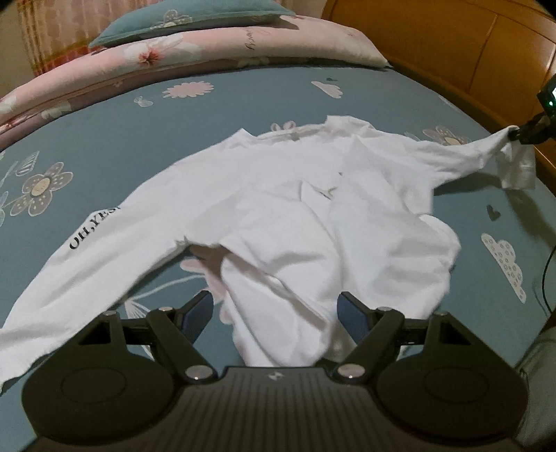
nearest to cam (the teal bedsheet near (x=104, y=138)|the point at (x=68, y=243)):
The point at (x=68, y=243)
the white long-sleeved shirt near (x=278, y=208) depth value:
21.6cm
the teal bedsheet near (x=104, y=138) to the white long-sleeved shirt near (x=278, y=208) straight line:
50.0cm
